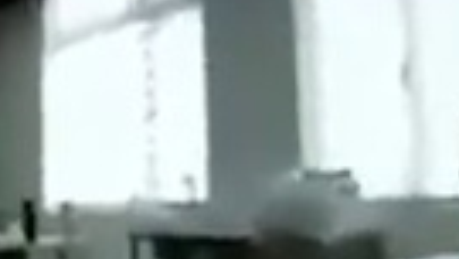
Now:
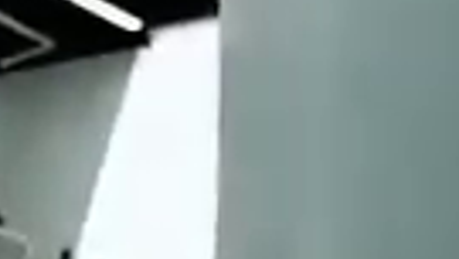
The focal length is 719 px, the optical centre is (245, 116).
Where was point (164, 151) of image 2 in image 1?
[96, 75]
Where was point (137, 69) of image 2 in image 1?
[48, 3]
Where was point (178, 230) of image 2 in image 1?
[124, 142]
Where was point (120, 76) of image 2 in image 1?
[34, 14]
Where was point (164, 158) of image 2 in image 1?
[98, 82]
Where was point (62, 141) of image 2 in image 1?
out of view
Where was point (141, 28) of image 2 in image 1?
out of view
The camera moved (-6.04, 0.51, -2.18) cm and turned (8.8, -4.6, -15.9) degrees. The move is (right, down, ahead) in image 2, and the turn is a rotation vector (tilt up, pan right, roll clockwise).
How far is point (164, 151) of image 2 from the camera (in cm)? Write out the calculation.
In image 1: (96, 75)
Lens distortion: small
With the camera's turn undone = (96, 75) rotated by (-8.8, 4.6, 15.9) degrees = (156, 153)
Parallax in x = 156 - 164 = -8 px, too small to triangulate
Estimated depth ≈ 476.1 cm
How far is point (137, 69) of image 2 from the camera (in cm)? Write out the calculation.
In image 1: (48, 3)
Lens distortion: too large to triangulate
Estimated depth ≈ 537.5 cm
